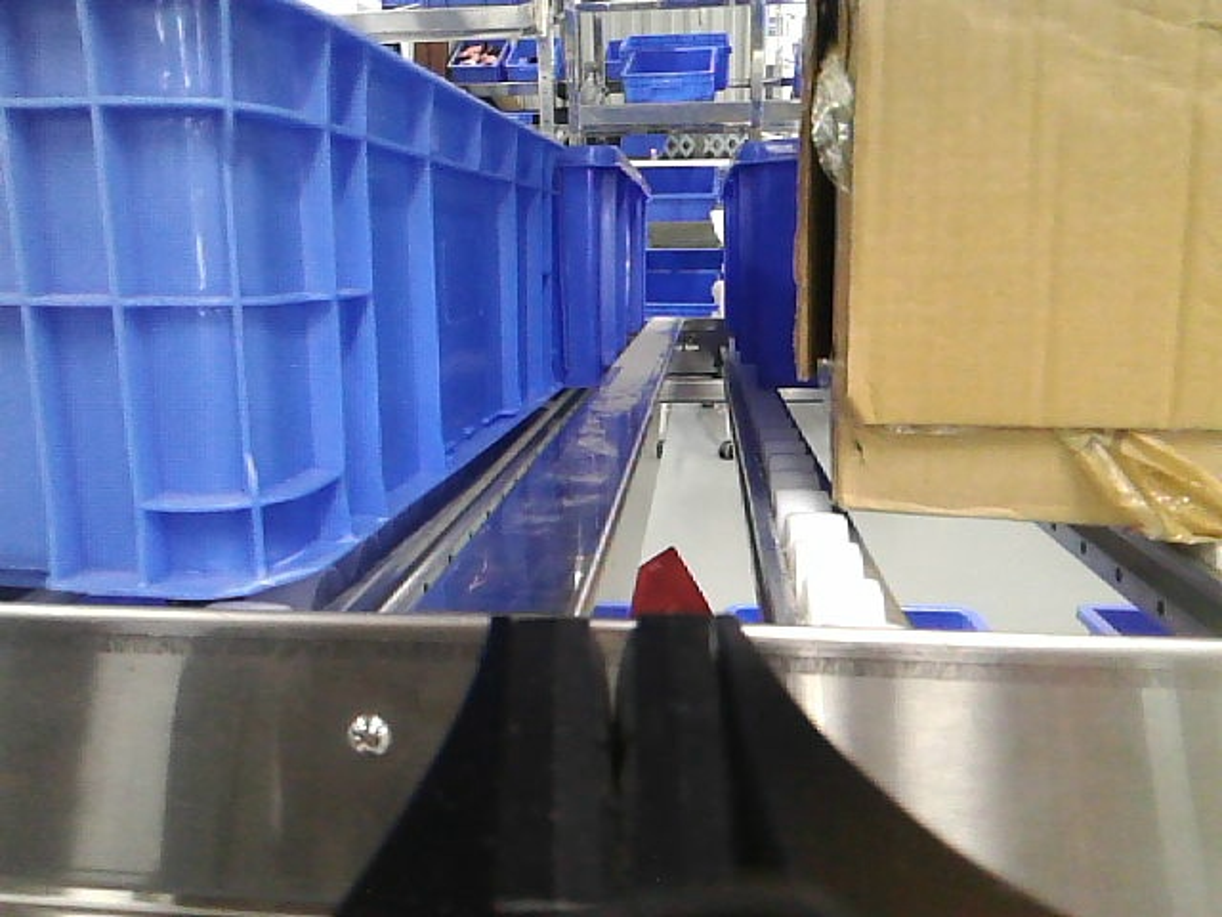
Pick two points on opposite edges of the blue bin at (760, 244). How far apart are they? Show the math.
Real span ~ 16.4 cm
Endpoints: (759, 142), (763, 383)
Apparent span = sqrt((763 - 759)**2 + (383 - 142)**2) = 241 px
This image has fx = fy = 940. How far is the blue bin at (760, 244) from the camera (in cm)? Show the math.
Depth = focal length * real span / apparent span = 940 * 16.4 / 241 = 64.0 cm
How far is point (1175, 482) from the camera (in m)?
0.320
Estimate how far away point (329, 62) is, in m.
0.267
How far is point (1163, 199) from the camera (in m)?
0.305
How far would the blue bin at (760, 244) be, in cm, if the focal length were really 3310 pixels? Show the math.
Depth = focal length * real span / apparent span = 3310 * 16.4 / 241 = 225.2 cm
